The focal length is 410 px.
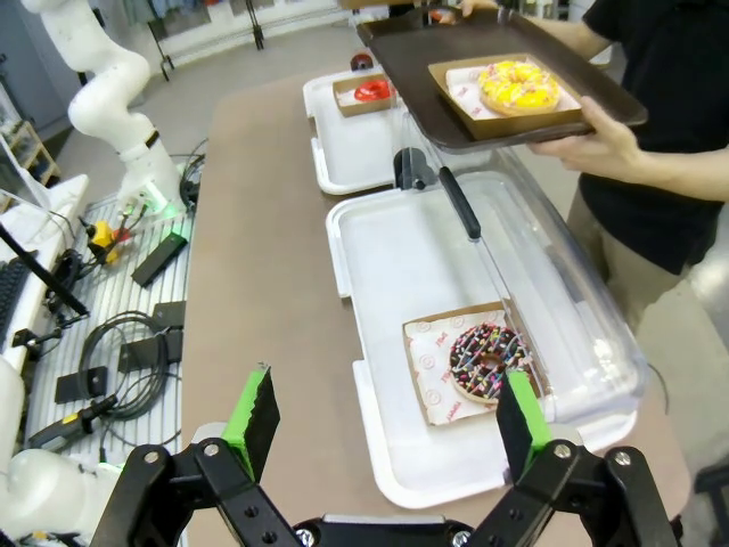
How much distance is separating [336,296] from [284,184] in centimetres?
28.3

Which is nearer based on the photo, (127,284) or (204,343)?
(204,343)

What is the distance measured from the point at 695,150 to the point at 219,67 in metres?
3.359

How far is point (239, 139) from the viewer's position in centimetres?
86.8

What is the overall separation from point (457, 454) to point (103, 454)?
56.9 centimetres

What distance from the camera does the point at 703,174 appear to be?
0.345 meters

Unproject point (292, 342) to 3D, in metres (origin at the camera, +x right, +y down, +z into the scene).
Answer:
(-0.097, 0.080, 0.538)

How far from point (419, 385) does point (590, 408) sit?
8.35 inches

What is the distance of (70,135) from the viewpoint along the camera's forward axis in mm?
2949

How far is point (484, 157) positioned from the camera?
2.228 feet

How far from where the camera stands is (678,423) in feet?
3.711

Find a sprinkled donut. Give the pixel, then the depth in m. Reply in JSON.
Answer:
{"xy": [489, 362], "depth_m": 0.437}

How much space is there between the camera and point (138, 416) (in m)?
0.650

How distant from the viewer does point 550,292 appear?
1.678ft

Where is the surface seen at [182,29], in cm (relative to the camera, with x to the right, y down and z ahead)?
(-153.7, -212.1, 279.8)

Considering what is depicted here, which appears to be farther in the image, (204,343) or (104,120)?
(104,120)

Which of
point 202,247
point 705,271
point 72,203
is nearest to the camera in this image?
point 202,247

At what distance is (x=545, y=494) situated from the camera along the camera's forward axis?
0.268ft
